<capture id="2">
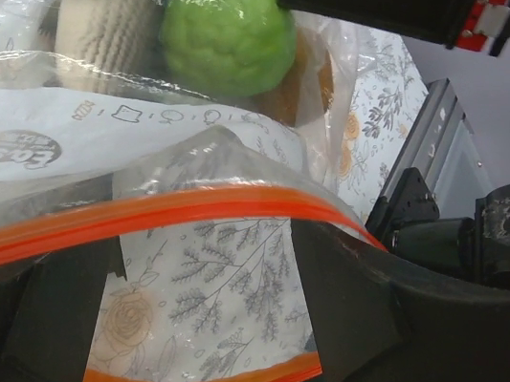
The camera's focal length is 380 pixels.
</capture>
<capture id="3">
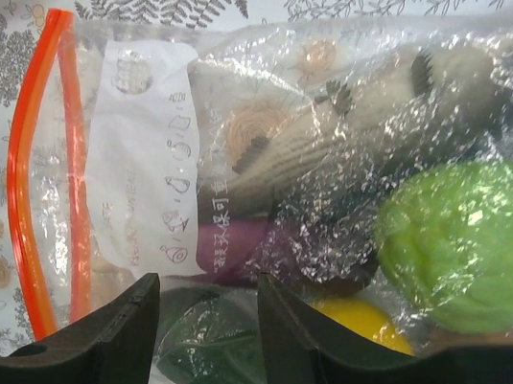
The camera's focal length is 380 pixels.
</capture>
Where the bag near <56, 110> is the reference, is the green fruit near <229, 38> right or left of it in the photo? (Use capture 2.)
right

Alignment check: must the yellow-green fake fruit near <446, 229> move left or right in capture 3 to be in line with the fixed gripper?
left

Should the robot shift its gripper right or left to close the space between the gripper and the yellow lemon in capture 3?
right

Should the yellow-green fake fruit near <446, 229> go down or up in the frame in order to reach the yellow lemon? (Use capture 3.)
down

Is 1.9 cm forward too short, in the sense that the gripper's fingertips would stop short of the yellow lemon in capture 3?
no

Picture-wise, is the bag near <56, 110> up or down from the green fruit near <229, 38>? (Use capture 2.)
down

